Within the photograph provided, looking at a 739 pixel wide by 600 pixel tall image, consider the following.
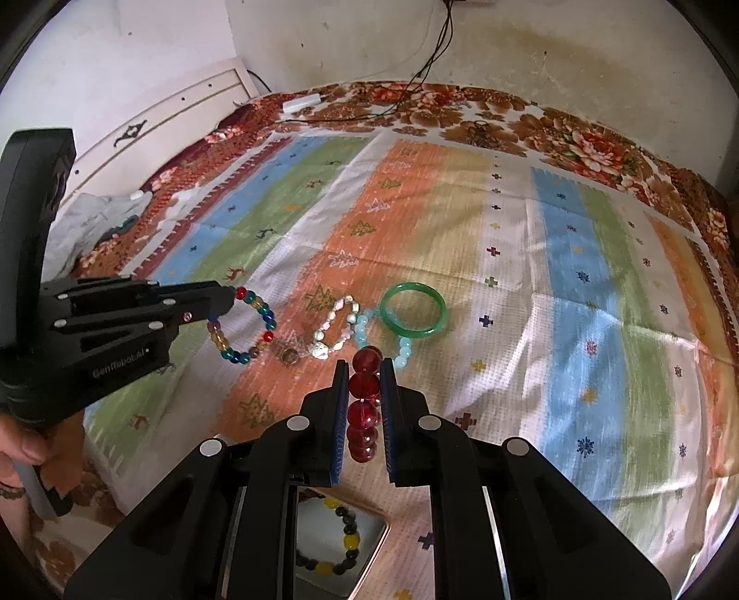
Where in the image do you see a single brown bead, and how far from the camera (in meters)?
[290, 356], 0.292 meters

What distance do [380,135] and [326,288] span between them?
0.496m

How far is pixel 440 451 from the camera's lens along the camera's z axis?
0.217 ft

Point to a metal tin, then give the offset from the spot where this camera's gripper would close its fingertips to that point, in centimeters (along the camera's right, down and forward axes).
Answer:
(340, 545), offset (-2.4, 16.3, 4.0)

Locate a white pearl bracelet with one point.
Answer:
[334,335]

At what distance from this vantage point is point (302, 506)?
19.4 centimetres

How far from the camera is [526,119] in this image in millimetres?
611

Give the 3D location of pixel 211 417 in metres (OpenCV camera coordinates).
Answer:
(-0.163, 0.119, 0.246)

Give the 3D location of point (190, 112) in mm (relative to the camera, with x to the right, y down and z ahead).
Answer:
(-681, -728, 740)

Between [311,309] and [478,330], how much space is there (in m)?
0.190

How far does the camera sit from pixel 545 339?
0.271 m

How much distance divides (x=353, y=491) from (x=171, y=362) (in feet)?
0.848

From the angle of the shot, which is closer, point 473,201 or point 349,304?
point 349,304

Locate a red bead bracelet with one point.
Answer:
[364, 406]

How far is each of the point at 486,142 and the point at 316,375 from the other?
0.673m

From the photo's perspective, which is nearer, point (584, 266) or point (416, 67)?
point (584, 266)

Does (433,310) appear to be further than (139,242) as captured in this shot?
No

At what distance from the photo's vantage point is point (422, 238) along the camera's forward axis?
1.261ft

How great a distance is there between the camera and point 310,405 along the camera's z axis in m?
0.089

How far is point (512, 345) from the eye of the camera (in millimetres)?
273

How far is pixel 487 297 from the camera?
314 millimetres
